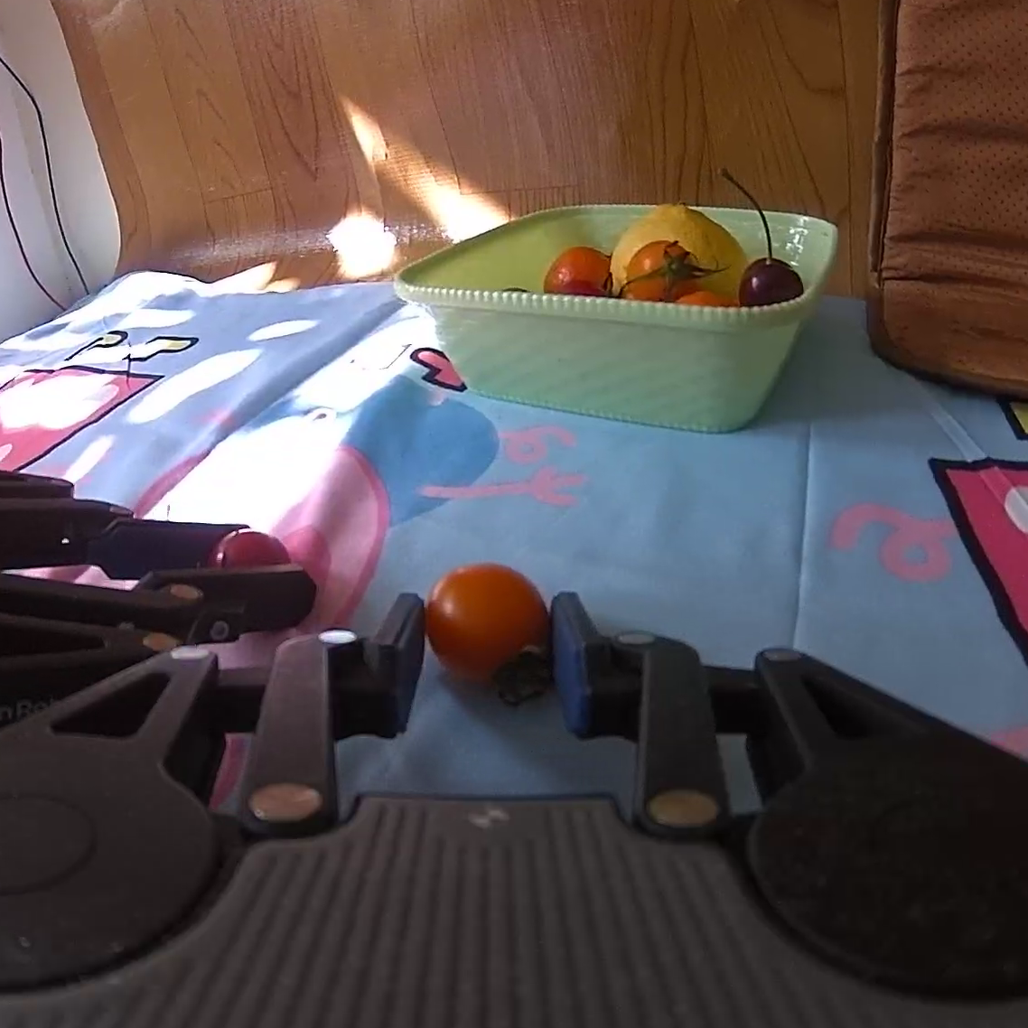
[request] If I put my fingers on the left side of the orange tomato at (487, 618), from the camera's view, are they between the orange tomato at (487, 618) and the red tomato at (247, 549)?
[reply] Yes.
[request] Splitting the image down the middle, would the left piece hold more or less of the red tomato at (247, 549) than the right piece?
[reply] More.
